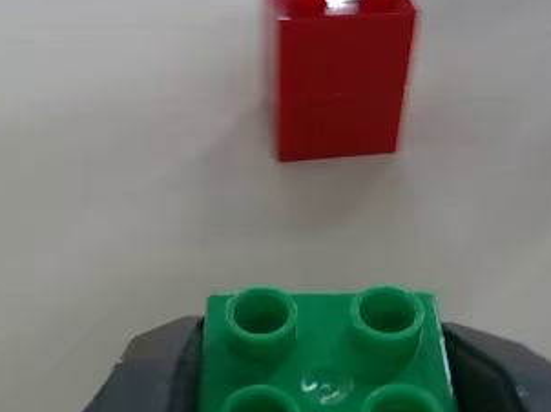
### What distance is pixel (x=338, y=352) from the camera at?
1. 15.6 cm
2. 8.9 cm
2

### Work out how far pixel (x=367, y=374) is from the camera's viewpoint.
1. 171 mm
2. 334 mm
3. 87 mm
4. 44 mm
3

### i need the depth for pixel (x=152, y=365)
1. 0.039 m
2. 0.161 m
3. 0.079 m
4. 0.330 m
3

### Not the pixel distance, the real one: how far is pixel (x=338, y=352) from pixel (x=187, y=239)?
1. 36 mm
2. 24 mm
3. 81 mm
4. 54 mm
3

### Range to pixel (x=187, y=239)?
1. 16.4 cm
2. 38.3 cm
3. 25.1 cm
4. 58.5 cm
1

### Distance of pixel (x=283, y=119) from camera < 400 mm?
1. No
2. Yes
2

